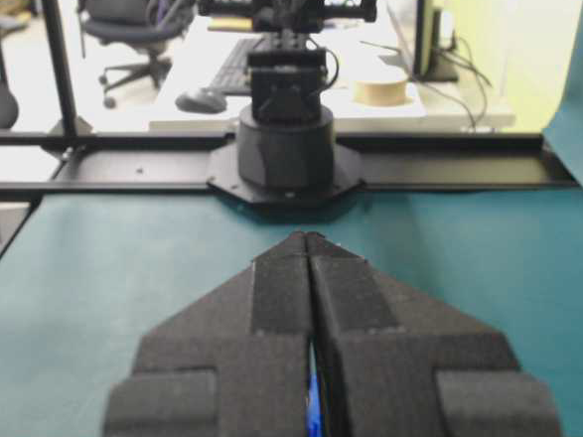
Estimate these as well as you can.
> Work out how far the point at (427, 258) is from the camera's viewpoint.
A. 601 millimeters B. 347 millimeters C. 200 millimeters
A
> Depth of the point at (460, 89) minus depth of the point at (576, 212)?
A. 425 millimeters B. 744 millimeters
A
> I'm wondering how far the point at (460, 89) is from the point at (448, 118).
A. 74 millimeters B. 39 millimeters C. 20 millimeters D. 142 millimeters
D
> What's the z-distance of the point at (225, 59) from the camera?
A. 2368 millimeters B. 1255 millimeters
B
